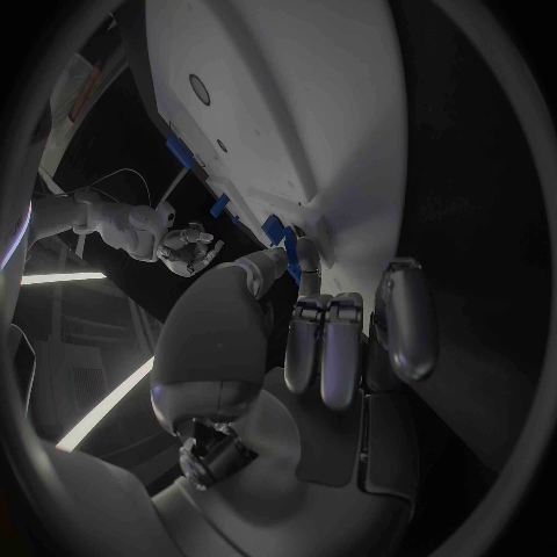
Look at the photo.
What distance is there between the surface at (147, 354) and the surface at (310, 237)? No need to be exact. Approximately 99 in.
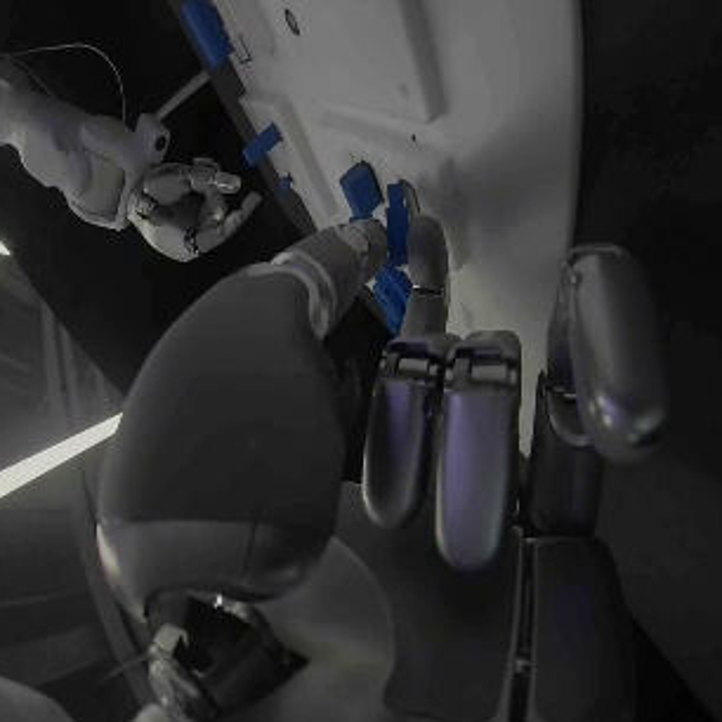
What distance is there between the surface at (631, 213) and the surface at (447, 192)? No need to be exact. Approximately 3 in.
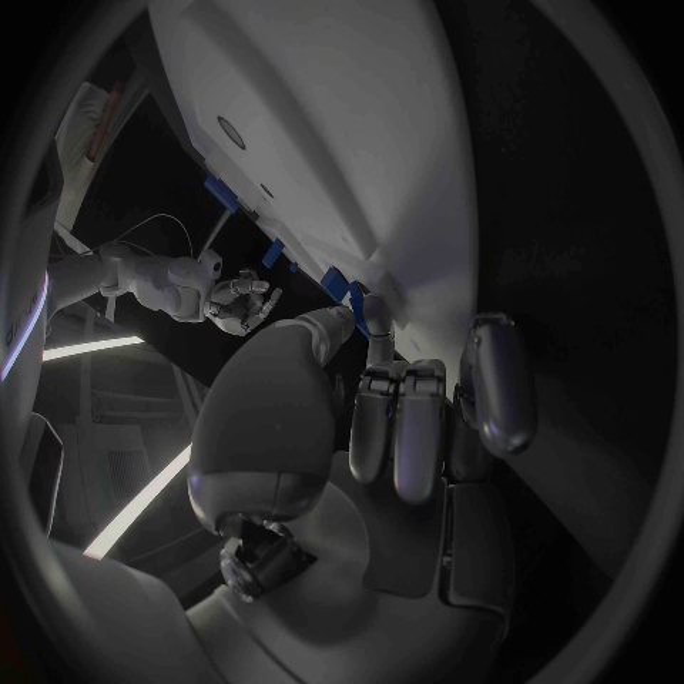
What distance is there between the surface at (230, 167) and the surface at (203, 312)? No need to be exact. Approximately 10 in.
